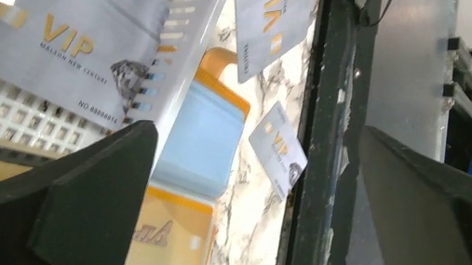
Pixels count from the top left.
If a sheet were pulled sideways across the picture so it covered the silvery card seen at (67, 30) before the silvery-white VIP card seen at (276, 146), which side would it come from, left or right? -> left
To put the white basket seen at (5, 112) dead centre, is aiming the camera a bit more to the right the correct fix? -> no
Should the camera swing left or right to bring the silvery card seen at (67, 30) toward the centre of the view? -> left
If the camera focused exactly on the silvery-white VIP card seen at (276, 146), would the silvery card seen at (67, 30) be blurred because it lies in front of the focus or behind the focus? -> in front of the focus
